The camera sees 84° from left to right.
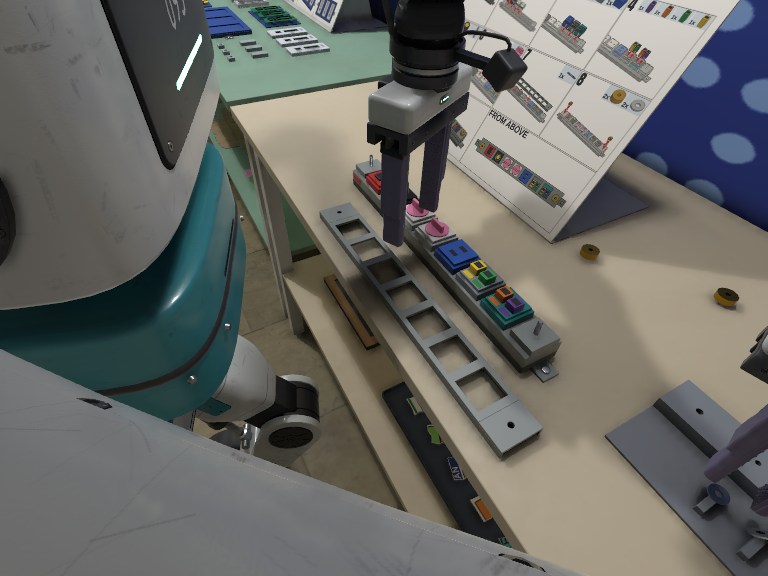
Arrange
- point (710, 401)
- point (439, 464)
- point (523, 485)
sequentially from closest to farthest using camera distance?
point (523, 485) → point (710, 401) → point (439, 464)

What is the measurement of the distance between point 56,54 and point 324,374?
1.315 metres

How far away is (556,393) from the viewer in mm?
472

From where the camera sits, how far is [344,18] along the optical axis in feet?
4.807

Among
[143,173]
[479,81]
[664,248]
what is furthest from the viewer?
[479,81]

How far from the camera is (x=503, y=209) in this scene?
716mm

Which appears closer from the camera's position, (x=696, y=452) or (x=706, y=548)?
(x=706, y=548)

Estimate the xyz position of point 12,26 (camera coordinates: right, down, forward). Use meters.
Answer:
(-0.124, -0.087, 0.143)

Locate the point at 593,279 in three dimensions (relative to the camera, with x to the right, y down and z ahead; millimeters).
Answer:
(294, -12, 602)

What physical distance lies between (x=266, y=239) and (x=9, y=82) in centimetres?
131.2

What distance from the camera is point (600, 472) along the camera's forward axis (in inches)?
16.24

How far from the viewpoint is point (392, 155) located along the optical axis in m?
0.425

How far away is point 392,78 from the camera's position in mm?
435

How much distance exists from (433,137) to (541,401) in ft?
1.046

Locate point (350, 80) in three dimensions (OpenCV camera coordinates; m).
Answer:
(-0.086, -0.535, 1.106)

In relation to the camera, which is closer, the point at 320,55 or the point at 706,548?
the point at 706,548

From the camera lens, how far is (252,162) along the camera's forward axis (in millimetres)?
1133

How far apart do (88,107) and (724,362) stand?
0.639 m

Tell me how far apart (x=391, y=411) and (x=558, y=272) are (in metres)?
0.540

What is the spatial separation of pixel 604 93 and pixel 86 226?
655 millimetres

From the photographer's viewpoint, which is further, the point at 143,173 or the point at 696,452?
the point at 696,452

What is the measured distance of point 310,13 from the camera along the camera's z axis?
4.881 ft

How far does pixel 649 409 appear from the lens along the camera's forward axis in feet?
1.498
